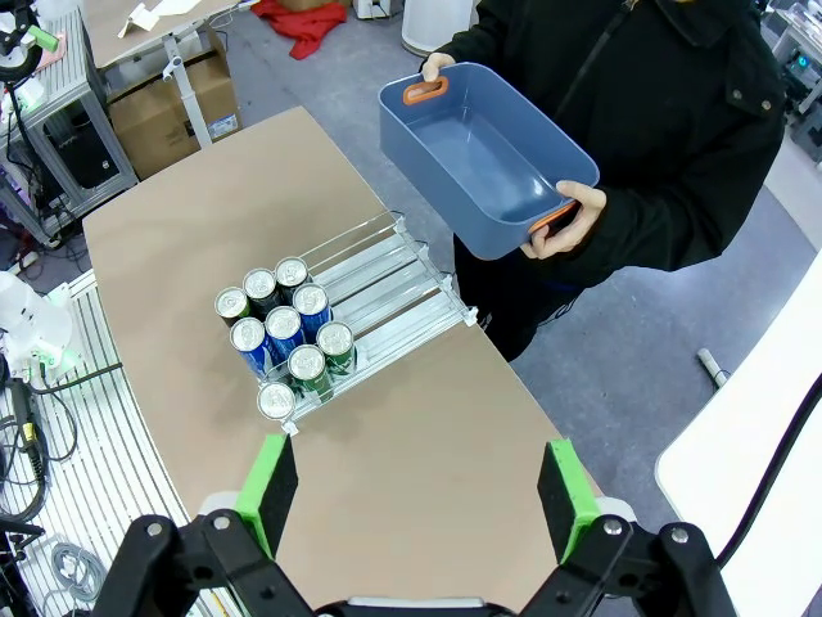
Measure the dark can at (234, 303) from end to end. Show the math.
Physical size ≈ 5.2 cm
Edge pixels: (217, 314), (246, 296)
Size in the image = √((246 − 217)² + (314 − 296)²) = 34 px
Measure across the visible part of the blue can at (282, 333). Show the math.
Physical size ≈ 4.8 cm
Edge pixels: (270, 338), (301, 326)
Size in the image = √((301 − 270)² + (338 − 326)²) = 33 px
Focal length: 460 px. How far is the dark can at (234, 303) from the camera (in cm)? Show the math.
Distance = focal length × physical size ÷ size in the image = 460 × 5.2 ÷ 34 = 70.4 cm
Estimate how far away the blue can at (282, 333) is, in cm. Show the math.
Distance = focal length × physical size ÷ size in the image = 460 × 4.8 ÷ 33 = 66.9 cm
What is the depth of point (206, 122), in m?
1.870
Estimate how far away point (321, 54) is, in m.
2.374
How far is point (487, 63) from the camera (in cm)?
68.5
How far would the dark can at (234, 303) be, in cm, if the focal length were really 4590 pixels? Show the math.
Distance = focal length × physical size ÷ size in the image = 4590 × 5.2 ÷ 34 = 702.0 cm
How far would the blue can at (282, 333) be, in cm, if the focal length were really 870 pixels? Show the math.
Distance = focal length × physical size ÷ size in the image = 870 × 4.8 ÷ 33 = 126.5 cm
